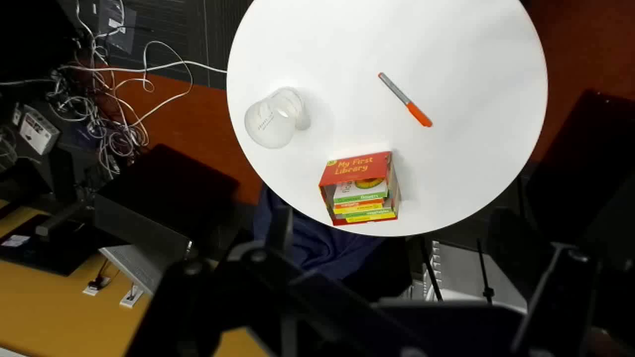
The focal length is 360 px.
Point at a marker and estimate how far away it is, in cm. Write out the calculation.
Pixel: (406, 99)
Endpoints: (380, 72), (430, 127)
Size in pixels = √((430 − 380)² + (127 − 72)²) = 74 px
Physical size ≈ 14.0 cm
Depth = focal length × physical size ÷ size in pixels = 360 × 14.0 ÷ 74 = 68.1 cm
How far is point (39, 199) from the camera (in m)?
2.370
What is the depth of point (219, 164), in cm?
186.9
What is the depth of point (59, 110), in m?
1.896
